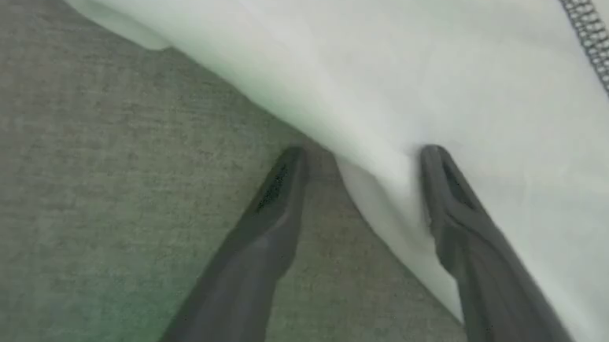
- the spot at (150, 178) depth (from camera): 9 centimeters
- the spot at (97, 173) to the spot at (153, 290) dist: 3 centimeters
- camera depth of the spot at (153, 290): 9 centimeters
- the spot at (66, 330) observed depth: 9 centimeters
